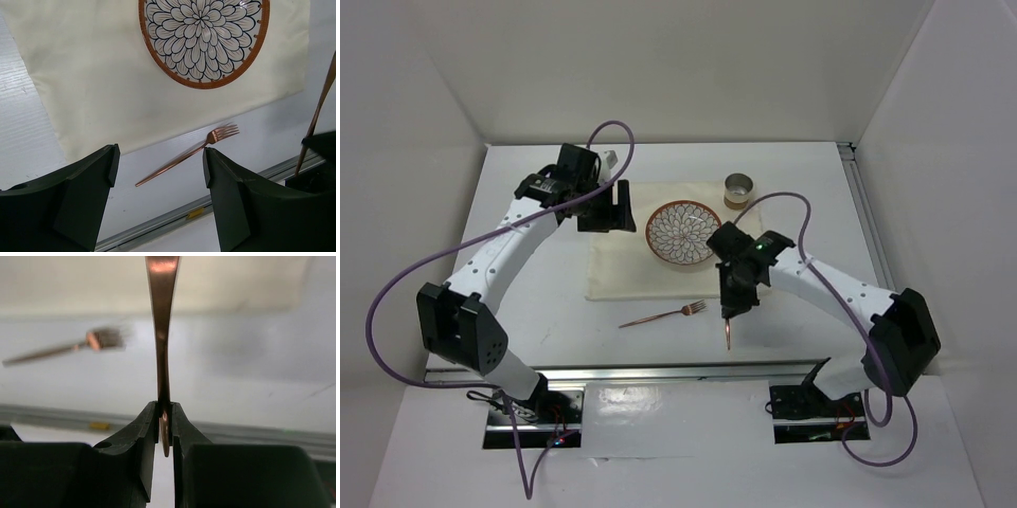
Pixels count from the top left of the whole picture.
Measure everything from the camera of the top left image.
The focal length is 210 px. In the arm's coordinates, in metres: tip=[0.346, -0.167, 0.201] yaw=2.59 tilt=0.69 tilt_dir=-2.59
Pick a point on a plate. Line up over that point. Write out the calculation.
Plate: pixel (203, 32)
Where the gripper would land: (122, 107)
Gap right in the picture ≈ 0.130 m
Gap up in the picture ≈ 0.114 m
Picture right, in the arm's axes = (cos(yaw), sin(yaw)) = (cos(2.59), sin(2.59)) = (-0.852, 0.524)
Picture up, in the arm's axes = (-sin(yaw), cos(yaw)) = (-0.524, -0.852)
Move = gap right × picture right + gap up × picture up = 0.130 × (-0.852, 0.524) + 0.114 × (-0.524, -0.852) = (-0.170, -0.029) m
Goal = tip + move = (0.346, -0.167) + (-0.170, -0.029) = (0.176, -0.196) m
Distance to move = √((-0.170)² + (-0.029)²) = 0.172 m
Lined up already (within 0.02 m)? 0.172 ≥ 0.02, so no
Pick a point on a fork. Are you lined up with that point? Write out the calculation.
Fork: pixel (189, 155)
Where the gripper would land: (122, 107)
Gap right in the picture ≈ 0.119 m
Gap up in the picture ≈ -0.097 m
Picture right, in the arm's axes = (cos(yaw), sin(yaw)) = (cos(2.59), sin(2.59)) = (-0.852, 0.524)
Picture up, in the arm's axes = (-sin(yaw), cos(yaw)) = (-0.524, -0.852)
Move = gap right × picture right + gap up × picture up = 0.119 × (-0.852, 0.524) + (-0.097) × (-0.524, -0.852) = (-0.051, 0.145) m
Goal = tip + move = (0.346, -0.167) + (-0.051, 0.145) = (0.295, -0.022) m
Distance to move = √((-0.051)² + 0.145²) = 0.154 m
Lined up (within 0.02 m)? 0.154 ≥ 0.02, so no
